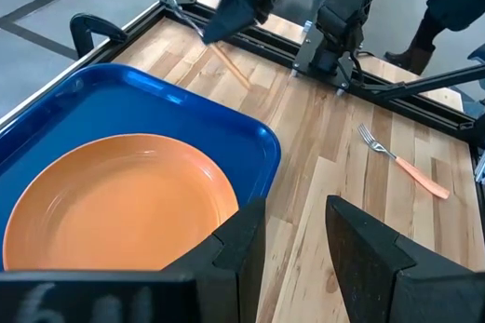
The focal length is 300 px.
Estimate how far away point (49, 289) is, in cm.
3.5
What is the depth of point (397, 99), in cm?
66.4
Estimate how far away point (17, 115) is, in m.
0.408
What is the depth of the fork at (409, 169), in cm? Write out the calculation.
Actual span ≈ 20.1 cm
Edges: (358, 130), (446, 198)
Span in the image = √((446 − 358)² + (198 − 130)²) = 111 px
Distance from the camera = focal length × actual span ÷ span in the image = 300 × 20.1 ÷ 111 = 54.3 cm
